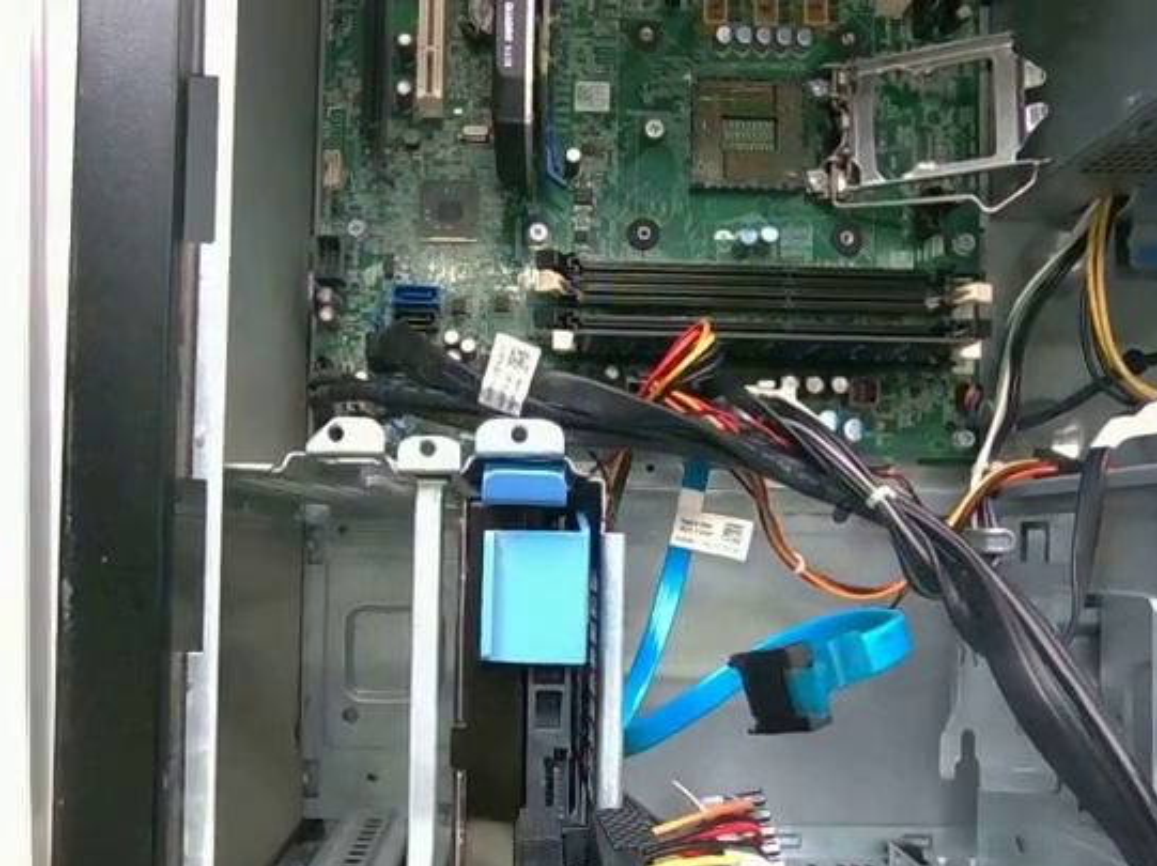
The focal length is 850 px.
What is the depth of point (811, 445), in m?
0.256
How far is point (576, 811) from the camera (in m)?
0.174
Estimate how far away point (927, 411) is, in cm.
31.2
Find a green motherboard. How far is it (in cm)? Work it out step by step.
Position in the image: (683, 127)
Endpoints: (320, 207), (978, 232)
Apparent size = √((978 - 320)² + (232 - 207)²) = 658 px
Actual size ≈ 24.4 cm
Depth = focal length × actual size / apparent size = 850 × 24.4 / 658 = 31.5 cm
